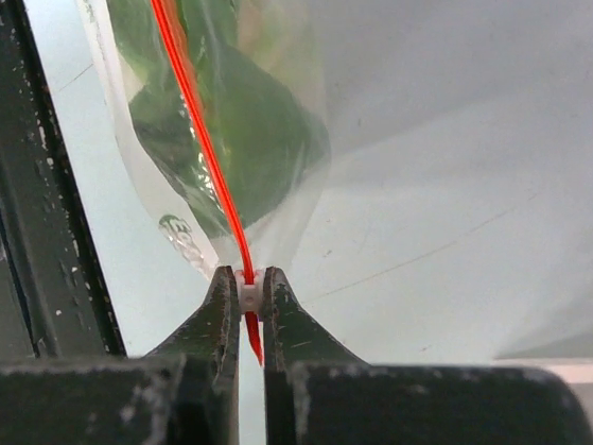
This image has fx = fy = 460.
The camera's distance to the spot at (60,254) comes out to 14.5in.
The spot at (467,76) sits 15.0in from the camera.
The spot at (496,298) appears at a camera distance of 14.6in.
